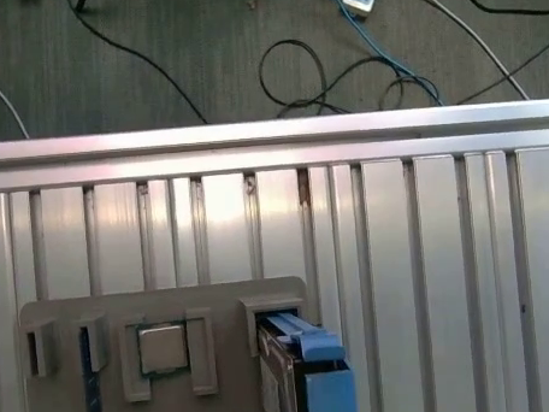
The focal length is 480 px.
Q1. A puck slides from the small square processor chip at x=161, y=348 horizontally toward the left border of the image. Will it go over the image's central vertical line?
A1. No.

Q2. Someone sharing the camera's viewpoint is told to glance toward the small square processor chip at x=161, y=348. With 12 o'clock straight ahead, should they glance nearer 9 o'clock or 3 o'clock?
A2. 9 o'clock.

